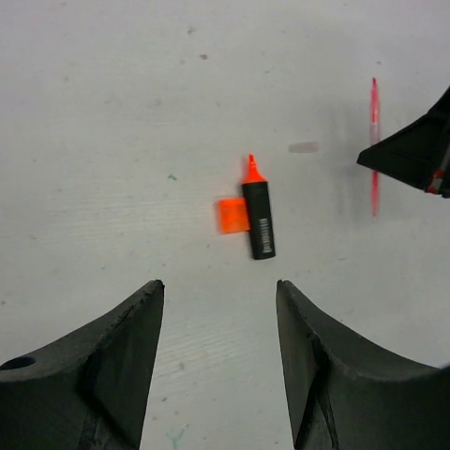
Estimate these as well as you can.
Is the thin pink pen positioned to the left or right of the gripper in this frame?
Right.
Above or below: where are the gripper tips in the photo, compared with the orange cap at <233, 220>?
Below.
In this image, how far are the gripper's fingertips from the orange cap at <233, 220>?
18.9 centimeters.
